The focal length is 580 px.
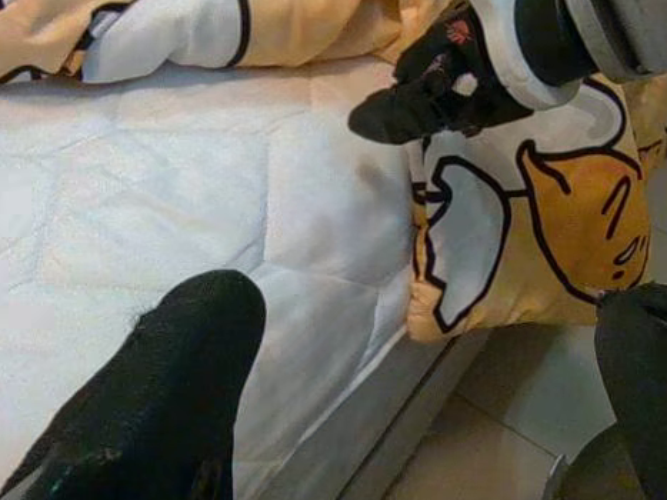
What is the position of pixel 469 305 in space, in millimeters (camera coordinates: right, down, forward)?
(100, 40, 419)

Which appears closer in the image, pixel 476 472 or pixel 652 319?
pixel 652 319

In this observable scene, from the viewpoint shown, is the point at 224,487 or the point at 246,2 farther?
the point at 246,2

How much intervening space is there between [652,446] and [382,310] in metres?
0.315

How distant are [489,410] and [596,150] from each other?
0.566 meters

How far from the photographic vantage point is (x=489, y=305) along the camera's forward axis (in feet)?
1.408

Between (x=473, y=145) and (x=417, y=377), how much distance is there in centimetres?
26.5

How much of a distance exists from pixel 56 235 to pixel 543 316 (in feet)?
1.137

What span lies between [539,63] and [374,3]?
0.610ft

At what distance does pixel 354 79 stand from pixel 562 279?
0.217 meters

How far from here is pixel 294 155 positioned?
1.202 feet

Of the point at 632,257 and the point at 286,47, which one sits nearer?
the point at 286,47

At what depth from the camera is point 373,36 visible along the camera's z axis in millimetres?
400

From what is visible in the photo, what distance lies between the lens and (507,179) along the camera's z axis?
0.401m

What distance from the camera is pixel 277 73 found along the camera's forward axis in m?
0.397

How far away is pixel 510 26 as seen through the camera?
9.00 inches

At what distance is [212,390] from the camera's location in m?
0.078

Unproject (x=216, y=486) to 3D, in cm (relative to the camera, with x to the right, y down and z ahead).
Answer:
(-1.6, 3.3, 8.1)

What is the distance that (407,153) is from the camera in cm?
39.1

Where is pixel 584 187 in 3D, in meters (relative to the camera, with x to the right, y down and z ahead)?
(0.183, -0.045, 0.411)

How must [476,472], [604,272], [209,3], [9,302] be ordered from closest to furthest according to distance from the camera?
[9,302]
[209,3]
[604,272]
[476,472]

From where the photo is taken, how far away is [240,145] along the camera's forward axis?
1.190 ft

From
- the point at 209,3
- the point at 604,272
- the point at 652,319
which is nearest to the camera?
the point at 652,319
